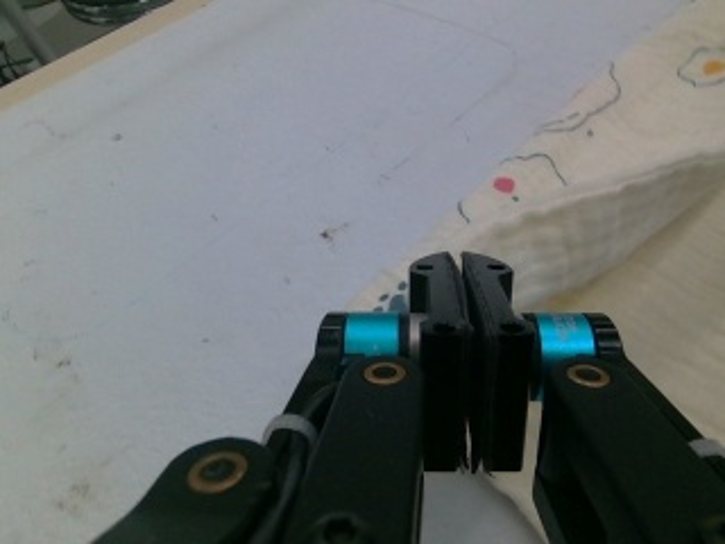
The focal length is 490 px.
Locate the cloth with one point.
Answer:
(653,171)

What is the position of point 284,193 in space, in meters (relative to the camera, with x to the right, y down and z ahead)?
(-0.037, -0.037, 0.239)

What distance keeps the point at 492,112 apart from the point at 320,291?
0.132m

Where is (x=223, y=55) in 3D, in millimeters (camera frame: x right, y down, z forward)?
(-90, -141, 330)

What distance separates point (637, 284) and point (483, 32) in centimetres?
19.5

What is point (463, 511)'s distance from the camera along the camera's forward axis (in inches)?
5.63

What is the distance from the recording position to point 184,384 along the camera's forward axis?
7.36 inches

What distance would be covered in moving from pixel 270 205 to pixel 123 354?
0.088 m

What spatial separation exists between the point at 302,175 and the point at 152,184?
0.258 feet

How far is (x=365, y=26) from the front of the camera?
1.059 feet

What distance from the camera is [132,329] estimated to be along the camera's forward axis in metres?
0.207

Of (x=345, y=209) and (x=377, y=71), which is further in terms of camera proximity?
(x=377, y=71)

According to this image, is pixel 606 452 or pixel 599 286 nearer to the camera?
pixel 606 452

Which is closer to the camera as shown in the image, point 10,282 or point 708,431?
point 708,431

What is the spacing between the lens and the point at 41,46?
1486 mm

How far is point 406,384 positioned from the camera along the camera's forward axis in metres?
0.070

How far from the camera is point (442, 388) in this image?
8.0cm

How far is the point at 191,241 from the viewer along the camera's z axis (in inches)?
9.08
